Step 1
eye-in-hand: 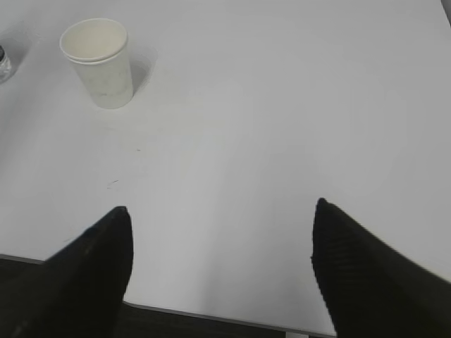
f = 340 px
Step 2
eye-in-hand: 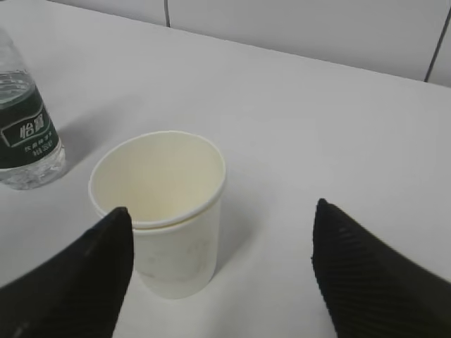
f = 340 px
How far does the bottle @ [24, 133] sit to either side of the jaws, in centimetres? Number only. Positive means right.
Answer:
-15.0
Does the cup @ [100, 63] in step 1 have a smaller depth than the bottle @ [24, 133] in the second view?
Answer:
No.
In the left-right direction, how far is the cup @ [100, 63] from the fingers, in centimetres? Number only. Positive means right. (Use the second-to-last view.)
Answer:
-12.8
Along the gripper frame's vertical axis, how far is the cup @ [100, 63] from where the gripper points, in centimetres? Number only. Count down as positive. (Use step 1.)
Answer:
-1.0
